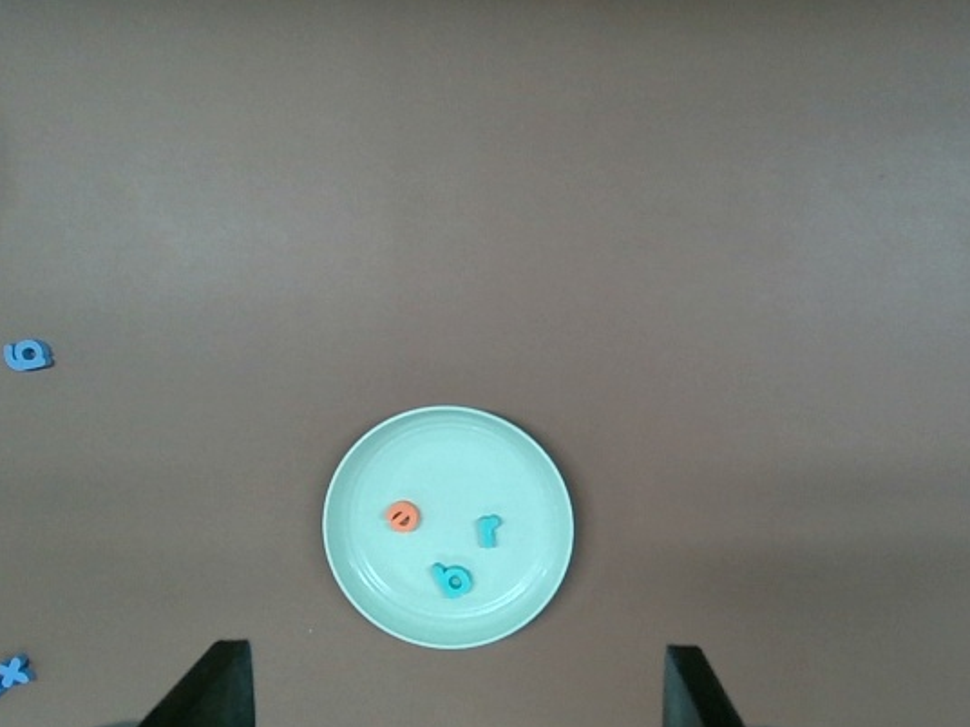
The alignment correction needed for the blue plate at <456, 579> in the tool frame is 30 mm left and 129 mm down.
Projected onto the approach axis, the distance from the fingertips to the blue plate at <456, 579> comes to 397 mm.
